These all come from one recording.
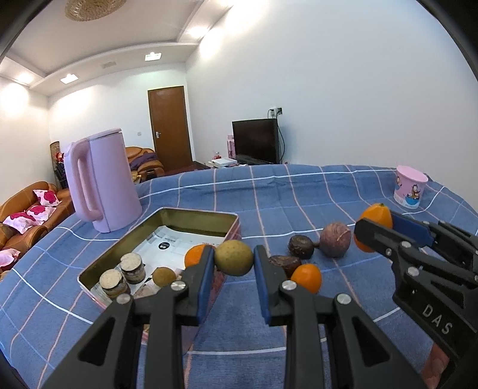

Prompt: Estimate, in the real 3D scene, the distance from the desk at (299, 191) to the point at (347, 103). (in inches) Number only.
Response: 42.8

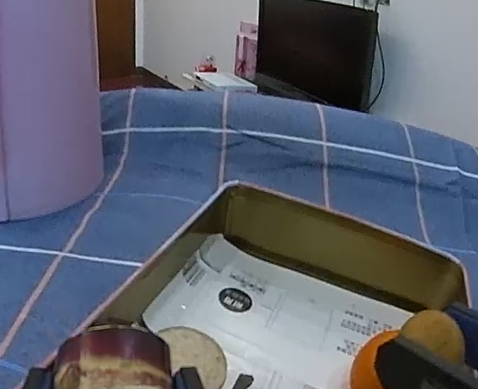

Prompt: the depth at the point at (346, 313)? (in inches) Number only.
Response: 9.3

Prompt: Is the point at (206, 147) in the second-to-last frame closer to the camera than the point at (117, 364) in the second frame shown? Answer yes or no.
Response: no

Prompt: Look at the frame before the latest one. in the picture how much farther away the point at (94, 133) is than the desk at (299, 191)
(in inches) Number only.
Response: 100.3

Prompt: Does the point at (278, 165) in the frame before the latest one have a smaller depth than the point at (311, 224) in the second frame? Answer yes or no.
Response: no

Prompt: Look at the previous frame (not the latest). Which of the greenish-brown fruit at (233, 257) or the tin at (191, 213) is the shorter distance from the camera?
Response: greenish-brown fruit

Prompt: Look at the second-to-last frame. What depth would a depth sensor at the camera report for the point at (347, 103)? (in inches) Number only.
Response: 37.6

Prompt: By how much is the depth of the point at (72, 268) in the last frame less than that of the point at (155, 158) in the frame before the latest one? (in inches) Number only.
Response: 119.2

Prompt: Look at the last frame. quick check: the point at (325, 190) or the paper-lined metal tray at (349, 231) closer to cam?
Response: paper-lined metal tray at (349, 231)

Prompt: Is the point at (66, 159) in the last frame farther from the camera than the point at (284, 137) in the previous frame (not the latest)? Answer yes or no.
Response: no

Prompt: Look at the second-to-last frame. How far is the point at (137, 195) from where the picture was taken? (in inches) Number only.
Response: 16.3

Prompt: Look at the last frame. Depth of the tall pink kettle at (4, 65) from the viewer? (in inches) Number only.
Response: 9.0

